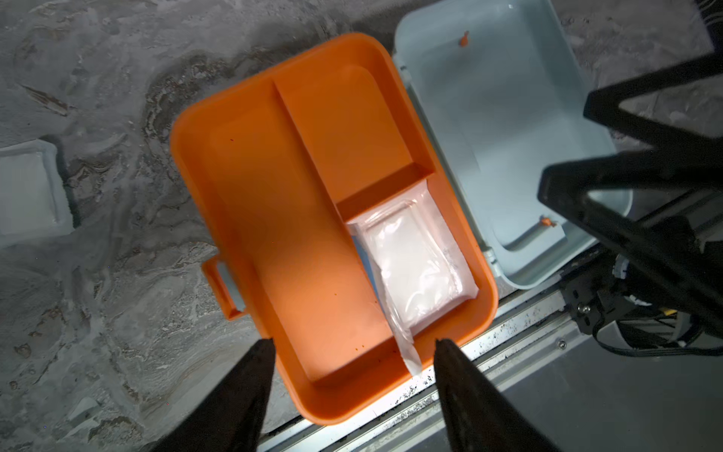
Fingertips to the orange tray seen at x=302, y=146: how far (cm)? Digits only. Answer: 14.6
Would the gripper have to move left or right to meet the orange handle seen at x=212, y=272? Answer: left
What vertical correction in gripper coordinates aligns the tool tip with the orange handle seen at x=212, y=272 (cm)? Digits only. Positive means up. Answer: -2.8
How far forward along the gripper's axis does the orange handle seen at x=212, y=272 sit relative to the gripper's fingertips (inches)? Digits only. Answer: 3.2
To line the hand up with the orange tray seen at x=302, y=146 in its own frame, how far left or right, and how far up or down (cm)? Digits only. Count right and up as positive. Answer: (-4.1, 4.4)
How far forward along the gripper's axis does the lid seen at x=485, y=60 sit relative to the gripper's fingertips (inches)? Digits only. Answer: 7.8
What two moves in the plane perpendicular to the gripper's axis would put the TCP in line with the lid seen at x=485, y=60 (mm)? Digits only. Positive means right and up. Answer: (118, 101)
